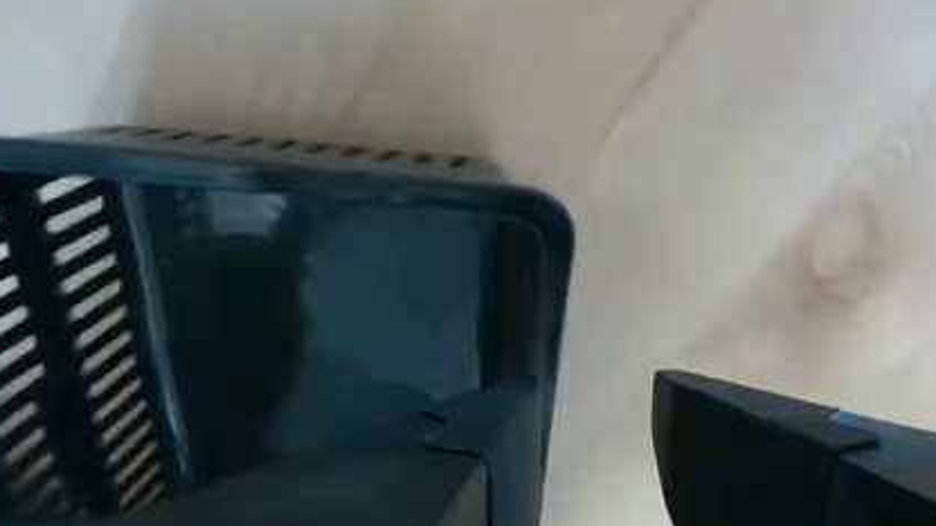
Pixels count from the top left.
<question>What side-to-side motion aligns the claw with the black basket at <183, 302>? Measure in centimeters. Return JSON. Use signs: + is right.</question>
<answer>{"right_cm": -9.2}</answer>
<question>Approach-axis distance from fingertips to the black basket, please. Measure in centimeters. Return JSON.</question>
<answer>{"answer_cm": 6.6}</answer>
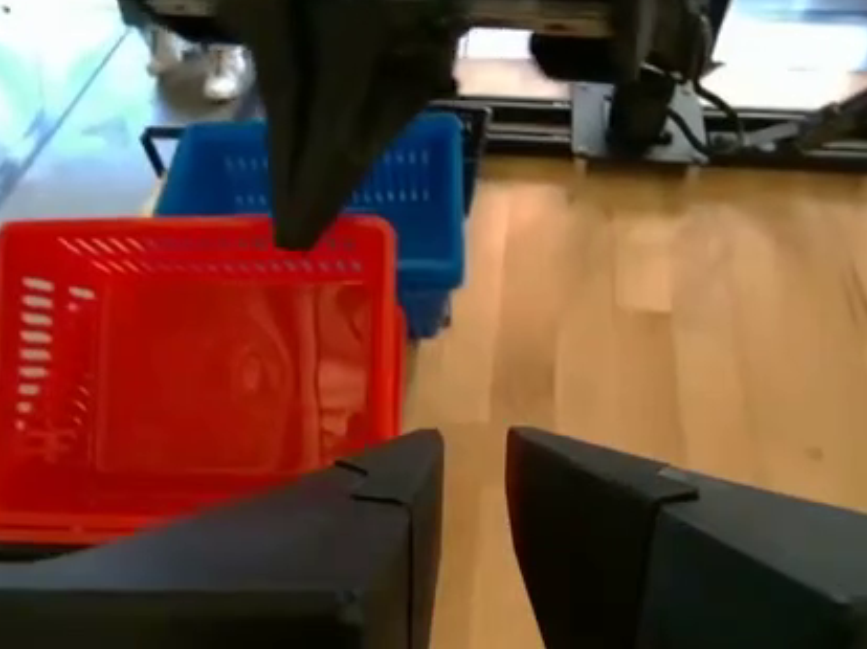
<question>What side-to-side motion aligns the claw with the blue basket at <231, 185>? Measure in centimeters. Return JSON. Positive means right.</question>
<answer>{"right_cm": -14.1}</answer>
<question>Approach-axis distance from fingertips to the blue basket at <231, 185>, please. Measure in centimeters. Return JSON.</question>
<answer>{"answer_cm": 40.9}</answer>
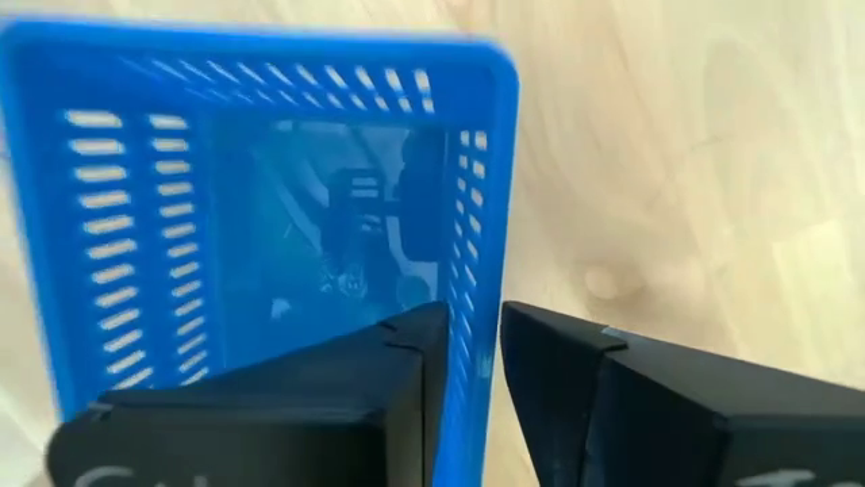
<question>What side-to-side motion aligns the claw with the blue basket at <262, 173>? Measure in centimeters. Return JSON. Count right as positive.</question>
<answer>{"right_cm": -7.4}</answer>
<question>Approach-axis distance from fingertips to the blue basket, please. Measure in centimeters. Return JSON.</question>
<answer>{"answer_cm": 6.3}</answer>
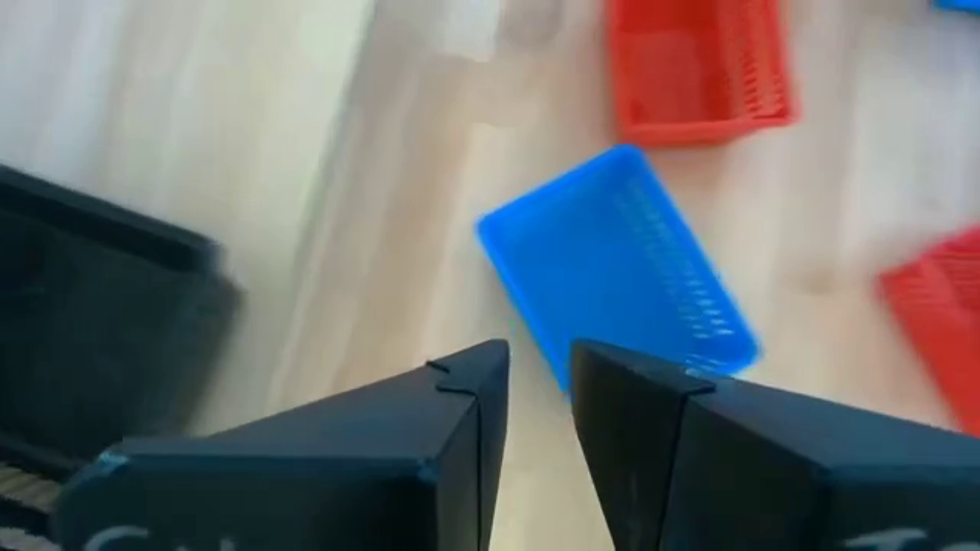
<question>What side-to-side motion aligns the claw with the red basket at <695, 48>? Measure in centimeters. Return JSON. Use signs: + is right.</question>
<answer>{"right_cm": 15.7}</answer>
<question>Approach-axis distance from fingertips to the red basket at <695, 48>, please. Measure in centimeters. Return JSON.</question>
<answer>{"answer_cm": 35.6}</answer>
